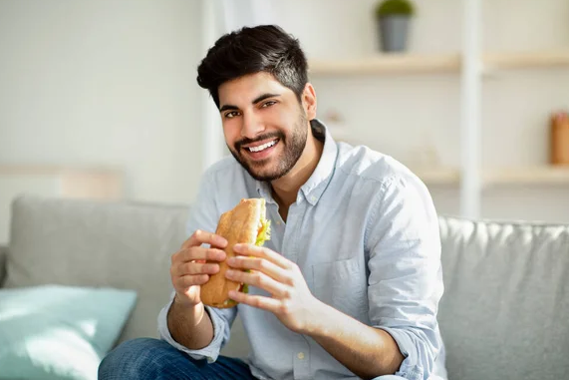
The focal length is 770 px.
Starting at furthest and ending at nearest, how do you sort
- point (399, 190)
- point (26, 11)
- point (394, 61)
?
point (26, 11) → point (394, 61) → point (399, 190)

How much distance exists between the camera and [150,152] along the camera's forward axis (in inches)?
172

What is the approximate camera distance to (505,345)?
1.90 meters

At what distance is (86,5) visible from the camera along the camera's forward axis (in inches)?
175

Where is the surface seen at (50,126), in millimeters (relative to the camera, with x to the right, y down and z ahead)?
(-1368, -373, 4485)

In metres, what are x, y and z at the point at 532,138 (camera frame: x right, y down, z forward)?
(1.29, -0.27, 4.01)

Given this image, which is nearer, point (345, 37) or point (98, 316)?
point (98, 316)

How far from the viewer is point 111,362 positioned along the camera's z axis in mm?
1561

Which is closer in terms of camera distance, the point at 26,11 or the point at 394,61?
the point at 394,61

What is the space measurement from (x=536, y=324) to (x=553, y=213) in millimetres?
2277

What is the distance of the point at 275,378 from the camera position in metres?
1.75

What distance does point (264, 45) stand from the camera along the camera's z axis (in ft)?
5.79

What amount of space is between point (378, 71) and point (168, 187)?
1.34m

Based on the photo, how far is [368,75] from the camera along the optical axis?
4.15m

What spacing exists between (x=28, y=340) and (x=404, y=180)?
1.08m

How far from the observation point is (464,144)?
3.64 meters

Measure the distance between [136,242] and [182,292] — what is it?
2.64 ft

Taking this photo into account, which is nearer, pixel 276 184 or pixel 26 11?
pixel 276 184

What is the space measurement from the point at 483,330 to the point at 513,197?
226 cm

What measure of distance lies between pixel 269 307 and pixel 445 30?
3.07m

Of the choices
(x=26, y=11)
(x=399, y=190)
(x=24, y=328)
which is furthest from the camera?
(x=26, y=11)

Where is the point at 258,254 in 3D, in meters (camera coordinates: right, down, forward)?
(-0.05, 0.12, 1.36)

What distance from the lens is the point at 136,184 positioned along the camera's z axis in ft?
14.4
